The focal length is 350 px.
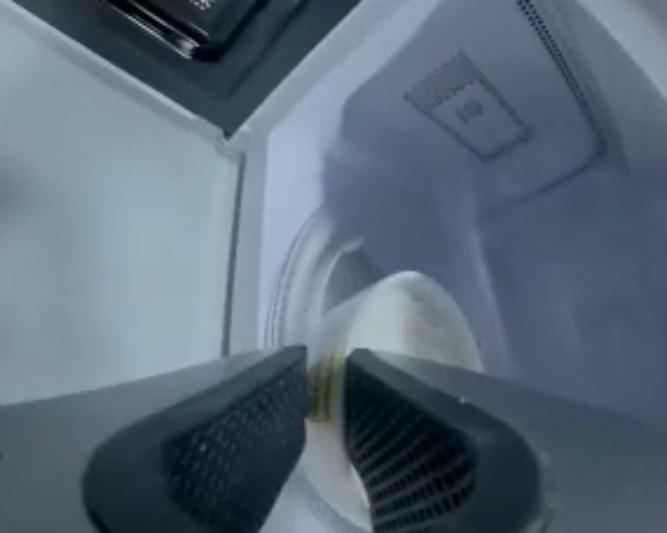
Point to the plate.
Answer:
[399,323]

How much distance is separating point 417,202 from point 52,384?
29.0 cm

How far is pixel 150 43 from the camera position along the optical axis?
0.561 feet

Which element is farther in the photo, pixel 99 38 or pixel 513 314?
pixel 513 314

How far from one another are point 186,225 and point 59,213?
0.075m

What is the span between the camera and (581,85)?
18.9 centimetres

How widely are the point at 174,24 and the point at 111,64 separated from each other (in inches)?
2.13

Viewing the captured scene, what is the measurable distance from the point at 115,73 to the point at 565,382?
1.459 ft

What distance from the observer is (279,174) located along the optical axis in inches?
8.46

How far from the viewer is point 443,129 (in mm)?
261

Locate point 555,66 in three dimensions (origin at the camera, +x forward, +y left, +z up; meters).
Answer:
(0.179, -0.145, 0.121)

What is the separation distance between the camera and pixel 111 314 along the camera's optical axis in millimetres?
171

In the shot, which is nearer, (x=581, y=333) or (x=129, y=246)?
(x=129, y=246)

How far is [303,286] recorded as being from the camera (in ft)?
0.650

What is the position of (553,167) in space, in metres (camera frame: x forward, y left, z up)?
(0.296, -0.212, 0.087)

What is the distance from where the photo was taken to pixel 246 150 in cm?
23.8

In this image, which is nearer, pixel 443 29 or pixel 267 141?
pixel 443 29

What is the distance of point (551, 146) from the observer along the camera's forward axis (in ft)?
0.909
